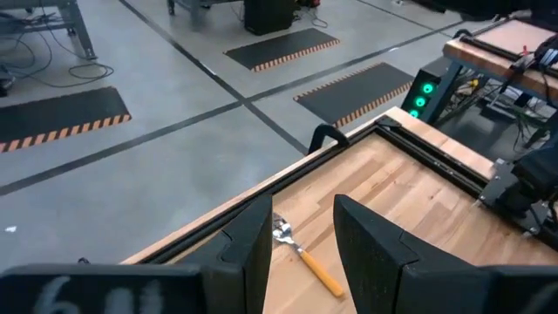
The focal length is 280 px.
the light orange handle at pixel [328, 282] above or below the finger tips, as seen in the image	below
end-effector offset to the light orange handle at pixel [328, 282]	right by 7.1 centimetres / down by 31.3 centimetres / forward by 29.1 centimetres
